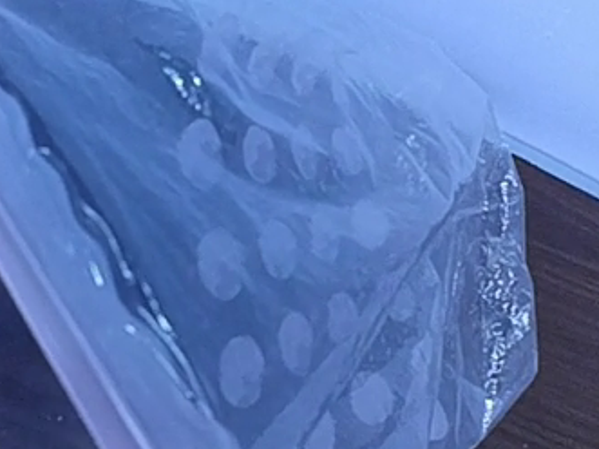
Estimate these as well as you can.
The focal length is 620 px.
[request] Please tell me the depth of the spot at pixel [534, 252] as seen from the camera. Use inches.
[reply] 15.9 inches
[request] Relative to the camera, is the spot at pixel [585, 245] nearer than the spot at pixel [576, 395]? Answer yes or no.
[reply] No
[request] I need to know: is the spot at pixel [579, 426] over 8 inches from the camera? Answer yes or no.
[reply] Yes
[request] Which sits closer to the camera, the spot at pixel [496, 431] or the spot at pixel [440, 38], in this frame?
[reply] The spot at pixel [496, 431]
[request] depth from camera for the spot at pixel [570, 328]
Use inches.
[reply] 15.0 inches
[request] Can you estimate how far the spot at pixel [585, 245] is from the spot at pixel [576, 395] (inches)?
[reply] 4.6 inches
